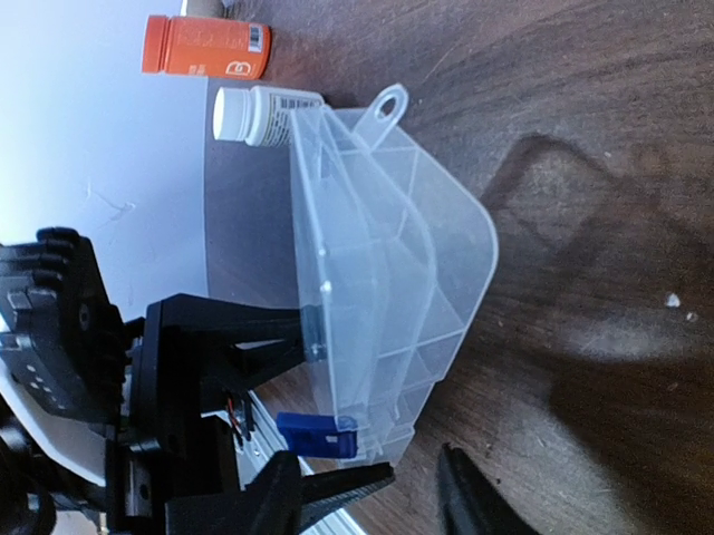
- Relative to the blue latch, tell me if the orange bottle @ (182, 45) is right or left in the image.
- Left
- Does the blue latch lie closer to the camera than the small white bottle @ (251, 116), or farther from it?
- Closer
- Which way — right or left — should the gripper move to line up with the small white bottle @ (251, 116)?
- Left
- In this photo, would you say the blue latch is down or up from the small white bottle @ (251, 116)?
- Down
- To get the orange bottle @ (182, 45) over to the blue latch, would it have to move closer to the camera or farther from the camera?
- Closer
